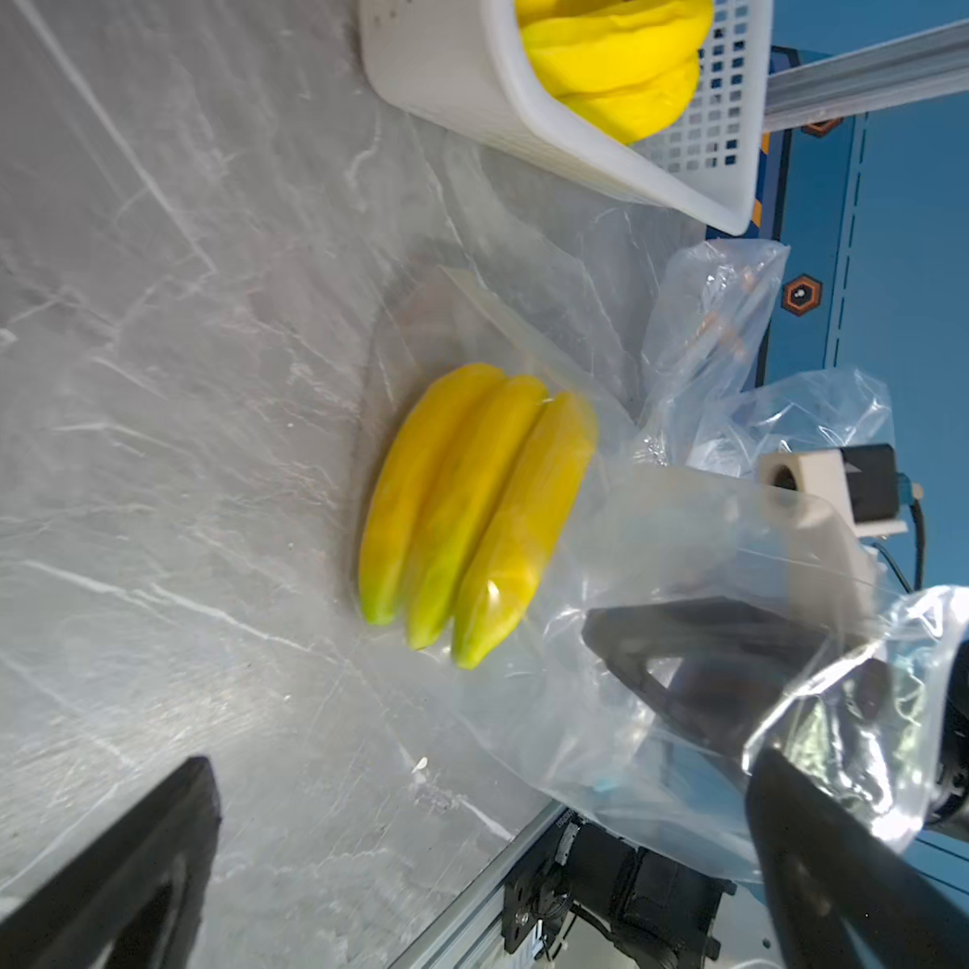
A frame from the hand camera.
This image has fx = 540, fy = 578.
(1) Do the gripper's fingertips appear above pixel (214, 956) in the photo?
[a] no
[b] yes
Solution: [b] yes
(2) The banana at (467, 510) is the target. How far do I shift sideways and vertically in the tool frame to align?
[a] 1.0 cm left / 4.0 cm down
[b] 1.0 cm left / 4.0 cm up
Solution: [a] 1.0 cm left / 4.0 cm down
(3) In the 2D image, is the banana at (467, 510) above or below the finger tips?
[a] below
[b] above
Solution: [b] above
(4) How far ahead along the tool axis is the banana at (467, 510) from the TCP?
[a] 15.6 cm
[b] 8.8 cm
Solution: [a] 15.6 cm
